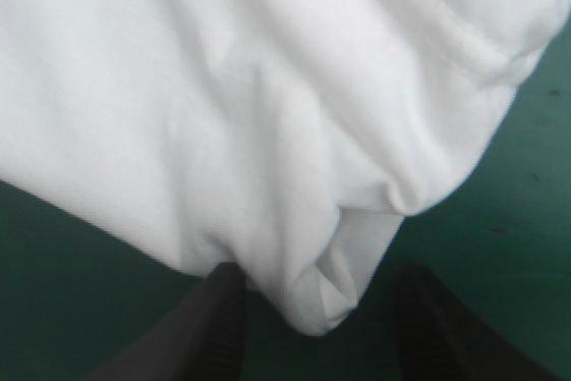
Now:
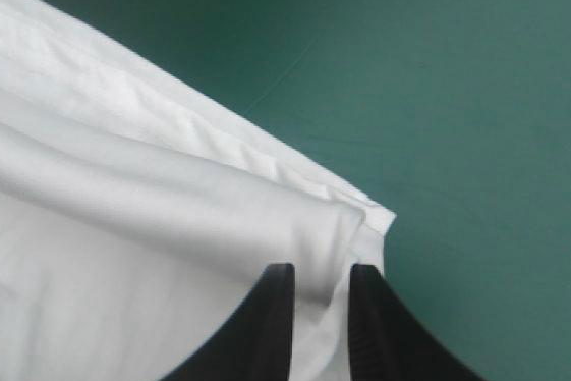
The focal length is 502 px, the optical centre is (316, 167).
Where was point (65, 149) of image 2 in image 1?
out of view
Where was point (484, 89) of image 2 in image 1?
out of view
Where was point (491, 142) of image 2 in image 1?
out of view
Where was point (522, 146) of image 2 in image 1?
out of view
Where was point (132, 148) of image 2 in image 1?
out of view
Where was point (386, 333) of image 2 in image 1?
on the gripper
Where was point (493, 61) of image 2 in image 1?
out of view
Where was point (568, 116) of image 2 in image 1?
out of view
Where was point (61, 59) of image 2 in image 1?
out of view
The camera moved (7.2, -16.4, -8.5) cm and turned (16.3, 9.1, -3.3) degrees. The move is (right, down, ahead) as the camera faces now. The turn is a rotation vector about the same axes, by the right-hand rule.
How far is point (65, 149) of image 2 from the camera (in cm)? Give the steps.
Same point in image 1: out of view, so can't triangulate
Estimated depth ≈ 22.2 cm
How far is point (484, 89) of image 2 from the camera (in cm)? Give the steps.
Same point in image 1: out of view, so can't triangulate
Estimated depth ≈ 22.6 cm
